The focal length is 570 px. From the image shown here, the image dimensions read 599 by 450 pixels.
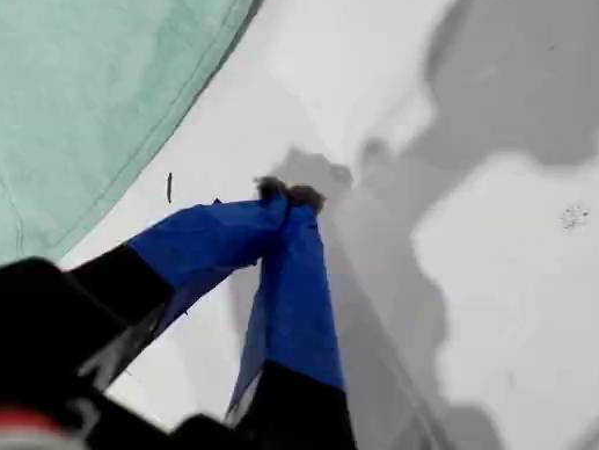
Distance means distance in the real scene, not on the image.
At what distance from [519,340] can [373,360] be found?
4.9 centimetres

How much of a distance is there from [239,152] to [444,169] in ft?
0.254

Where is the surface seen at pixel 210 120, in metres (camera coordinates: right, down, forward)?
(-0.035, -0.041, 0.220)

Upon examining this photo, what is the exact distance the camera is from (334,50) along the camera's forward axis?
19.3 centimetres

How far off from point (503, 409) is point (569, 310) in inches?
1.50

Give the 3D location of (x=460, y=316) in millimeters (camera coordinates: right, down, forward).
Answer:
(51, 29, 185)

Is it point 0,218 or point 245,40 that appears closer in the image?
point 245,40

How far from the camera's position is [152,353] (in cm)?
24.8

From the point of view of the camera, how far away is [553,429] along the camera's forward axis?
17.6 cm

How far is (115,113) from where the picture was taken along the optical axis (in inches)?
9.52

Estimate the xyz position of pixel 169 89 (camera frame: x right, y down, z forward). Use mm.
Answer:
(-52, -54, 227)

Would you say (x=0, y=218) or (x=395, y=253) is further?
(x=0, y=218)

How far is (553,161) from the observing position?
167mm

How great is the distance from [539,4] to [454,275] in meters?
0.082

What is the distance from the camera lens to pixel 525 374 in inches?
6.98

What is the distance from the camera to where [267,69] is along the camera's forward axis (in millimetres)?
206

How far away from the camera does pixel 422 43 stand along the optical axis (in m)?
0.180

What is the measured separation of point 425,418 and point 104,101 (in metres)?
0.180

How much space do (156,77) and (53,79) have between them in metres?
0.061

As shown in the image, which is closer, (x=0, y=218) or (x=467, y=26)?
(x=467, y=26)

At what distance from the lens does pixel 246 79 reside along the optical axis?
0.210 meters
